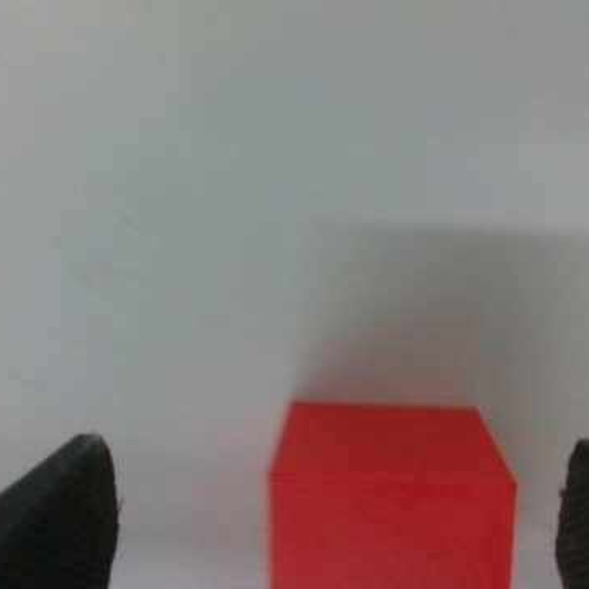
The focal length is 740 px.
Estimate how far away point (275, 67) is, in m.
0.180
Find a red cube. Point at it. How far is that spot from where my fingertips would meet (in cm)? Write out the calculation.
Where the fingertips would meet: pixel (330, 497), depth ≈ 11.9 cm
Red cube: pixel (391, 481), depth ≈ 14.7 cm
Forward = object depth - fingertip depth = 14.7 - 11.9 = 2.8 cm
Right of the fingertips ≈ 1.4 cm
Down from the fingertips ≈ 0.4 cm
Straight-line distance = √(forward² + right² + down²) = √(2.8² + 1.4² + 0.4²) = 3.2 cm
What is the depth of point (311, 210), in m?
0.184
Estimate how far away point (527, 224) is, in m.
0.182
